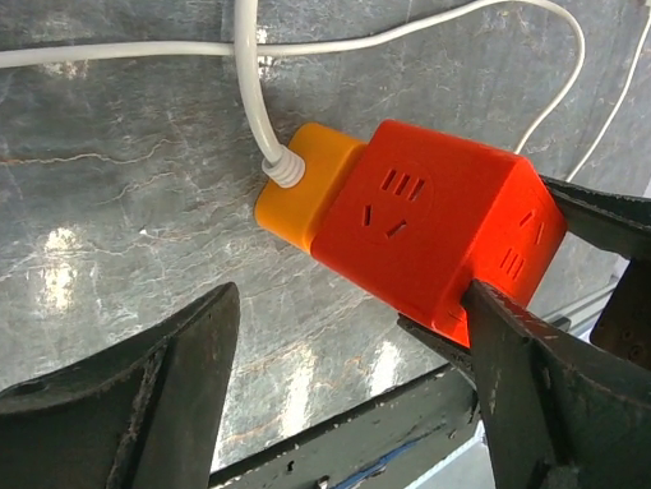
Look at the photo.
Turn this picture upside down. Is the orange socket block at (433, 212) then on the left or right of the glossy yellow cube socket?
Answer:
Left.
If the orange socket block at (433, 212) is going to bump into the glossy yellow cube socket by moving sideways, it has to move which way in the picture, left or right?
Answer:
Left.
